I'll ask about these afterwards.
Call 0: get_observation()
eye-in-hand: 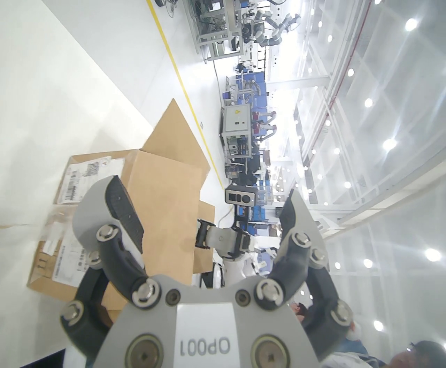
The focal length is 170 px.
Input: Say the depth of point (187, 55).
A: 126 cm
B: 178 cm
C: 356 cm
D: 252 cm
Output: D
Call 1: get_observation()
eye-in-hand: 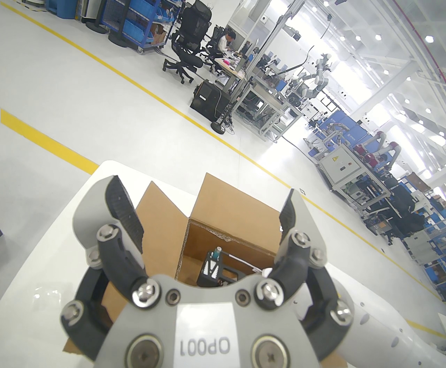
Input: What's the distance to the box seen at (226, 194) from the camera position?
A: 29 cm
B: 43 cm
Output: B
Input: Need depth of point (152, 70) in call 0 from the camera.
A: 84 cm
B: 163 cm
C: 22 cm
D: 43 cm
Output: B
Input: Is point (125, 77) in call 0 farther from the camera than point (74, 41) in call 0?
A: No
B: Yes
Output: B
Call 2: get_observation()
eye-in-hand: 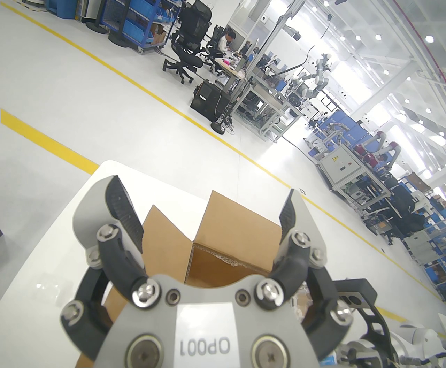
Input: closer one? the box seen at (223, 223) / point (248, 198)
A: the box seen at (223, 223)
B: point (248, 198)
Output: A
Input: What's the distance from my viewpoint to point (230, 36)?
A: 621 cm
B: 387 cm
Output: B
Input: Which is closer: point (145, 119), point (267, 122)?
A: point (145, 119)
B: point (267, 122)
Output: A
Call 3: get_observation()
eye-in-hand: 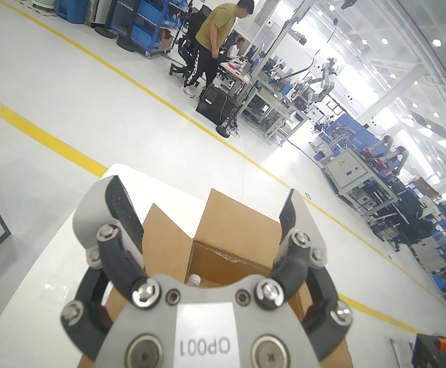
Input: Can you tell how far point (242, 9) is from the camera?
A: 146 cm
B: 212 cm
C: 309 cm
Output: B
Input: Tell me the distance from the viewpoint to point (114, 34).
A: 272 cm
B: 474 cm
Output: A
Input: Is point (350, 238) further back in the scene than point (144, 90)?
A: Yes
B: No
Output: A
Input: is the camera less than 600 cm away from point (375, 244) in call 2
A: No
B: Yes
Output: B
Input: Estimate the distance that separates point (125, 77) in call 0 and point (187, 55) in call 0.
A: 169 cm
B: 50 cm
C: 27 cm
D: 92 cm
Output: A
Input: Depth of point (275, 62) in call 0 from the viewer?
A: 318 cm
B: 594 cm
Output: B
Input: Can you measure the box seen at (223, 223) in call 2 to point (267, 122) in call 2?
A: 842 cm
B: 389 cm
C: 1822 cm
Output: B
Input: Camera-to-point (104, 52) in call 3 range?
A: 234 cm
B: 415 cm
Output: A
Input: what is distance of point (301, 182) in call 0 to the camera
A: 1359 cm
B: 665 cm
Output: B
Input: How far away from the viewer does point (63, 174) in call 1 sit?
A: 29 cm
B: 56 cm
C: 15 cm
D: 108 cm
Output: D
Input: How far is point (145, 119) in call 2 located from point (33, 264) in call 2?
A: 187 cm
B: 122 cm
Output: A
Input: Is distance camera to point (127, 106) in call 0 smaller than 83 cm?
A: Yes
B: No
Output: A
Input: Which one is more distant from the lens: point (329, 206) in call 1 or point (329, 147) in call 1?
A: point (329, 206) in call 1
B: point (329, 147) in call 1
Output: B
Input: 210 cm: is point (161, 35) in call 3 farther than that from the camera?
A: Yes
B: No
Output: A
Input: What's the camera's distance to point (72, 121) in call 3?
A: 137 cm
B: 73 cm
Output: A
